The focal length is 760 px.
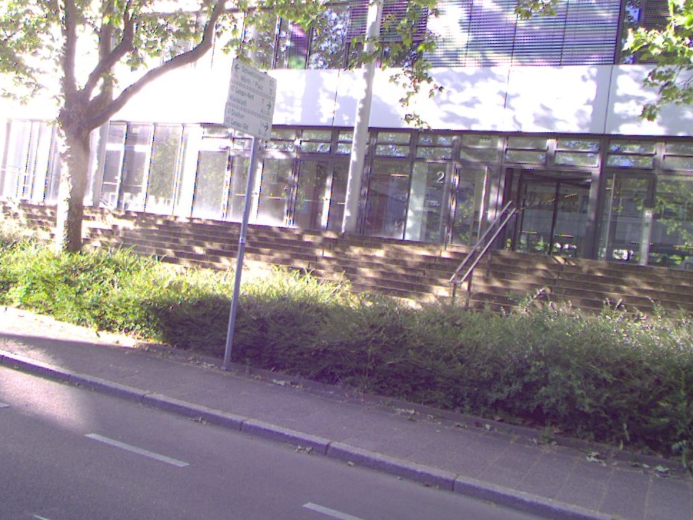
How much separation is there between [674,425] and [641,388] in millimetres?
416

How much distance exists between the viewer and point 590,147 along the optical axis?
991 inches

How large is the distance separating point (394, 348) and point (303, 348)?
1079 millimetres

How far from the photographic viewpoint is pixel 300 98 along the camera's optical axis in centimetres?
2363

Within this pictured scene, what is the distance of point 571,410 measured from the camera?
783 centimetres

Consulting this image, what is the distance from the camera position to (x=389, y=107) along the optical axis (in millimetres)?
22505

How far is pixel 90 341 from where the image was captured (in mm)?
9847

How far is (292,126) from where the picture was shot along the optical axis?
23.9 meters

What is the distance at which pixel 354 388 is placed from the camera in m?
8.81

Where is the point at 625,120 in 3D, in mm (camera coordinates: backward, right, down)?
(-20118, 6813, -3352)

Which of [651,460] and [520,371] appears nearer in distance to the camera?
[651,460]

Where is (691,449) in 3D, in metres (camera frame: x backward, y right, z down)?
(-7.48, 3.08, 1.66)

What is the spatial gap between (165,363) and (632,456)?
16.7 feet

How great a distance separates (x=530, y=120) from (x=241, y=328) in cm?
1367

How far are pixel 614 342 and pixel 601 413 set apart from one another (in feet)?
3.33

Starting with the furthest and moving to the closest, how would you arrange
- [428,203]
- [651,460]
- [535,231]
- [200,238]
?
[535,231] → [428,203] → [200,238] → [651,460]

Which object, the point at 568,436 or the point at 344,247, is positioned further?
the point at 344,247

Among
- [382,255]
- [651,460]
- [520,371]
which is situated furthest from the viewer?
[382,255]

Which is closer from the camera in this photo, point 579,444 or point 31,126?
point 579,444

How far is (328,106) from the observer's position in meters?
23.3

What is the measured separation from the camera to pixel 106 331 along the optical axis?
10.3 meters

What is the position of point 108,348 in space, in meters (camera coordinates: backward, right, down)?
(-9.64, -3.12, 1.12)

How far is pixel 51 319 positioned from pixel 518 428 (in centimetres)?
652
